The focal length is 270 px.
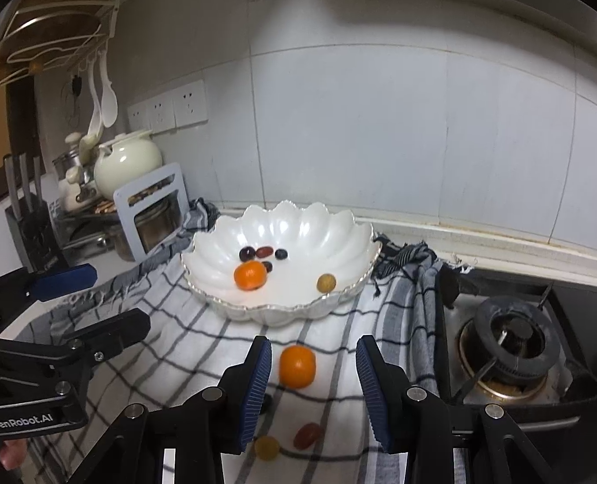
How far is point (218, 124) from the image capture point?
1.621ft

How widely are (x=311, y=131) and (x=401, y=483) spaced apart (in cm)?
50.0

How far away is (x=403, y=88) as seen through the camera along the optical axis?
1.182ft

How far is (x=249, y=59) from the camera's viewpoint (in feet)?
1.345

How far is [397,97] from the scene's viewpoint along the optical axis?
1.220 ft

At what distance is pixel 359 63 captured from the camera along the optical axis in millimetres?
362

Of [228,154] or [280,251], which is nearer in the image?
[280,251]

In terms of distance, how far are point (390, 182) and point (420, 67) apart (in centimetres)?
21.3

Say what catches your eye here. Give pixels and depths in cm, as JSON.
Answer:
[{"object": "white scalloped ceramic bowl", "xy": [310, 227], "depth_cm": 48.9}, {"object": "small yellow round fruit", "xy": [267, 447], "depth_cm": 17.9}, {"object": "small red oval fruit", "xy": [308, 435], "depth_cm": 19.2}, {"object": "loose round orange tangerine", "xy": [297, 366], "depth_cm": 23.5}]

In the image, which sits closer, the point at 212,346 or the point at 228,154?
the point at 212,346

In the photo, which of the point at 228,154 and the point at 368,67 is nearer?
the point at 368,67

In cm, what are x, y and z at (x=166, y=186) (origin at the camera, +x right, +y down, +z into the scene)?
(-27.7, -12.1, 51.3)

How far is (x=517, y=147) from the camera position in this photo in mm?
327

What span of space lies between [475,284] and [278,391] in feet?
0.837

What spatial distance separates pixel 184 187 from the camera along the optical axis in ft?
1.840

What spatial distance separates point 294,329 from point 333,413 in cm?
12.4

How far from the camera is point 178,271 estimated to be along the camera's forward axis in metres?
0.456

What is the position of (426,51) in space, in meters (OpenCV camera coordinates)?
(0.192, -0.309, 0.314)
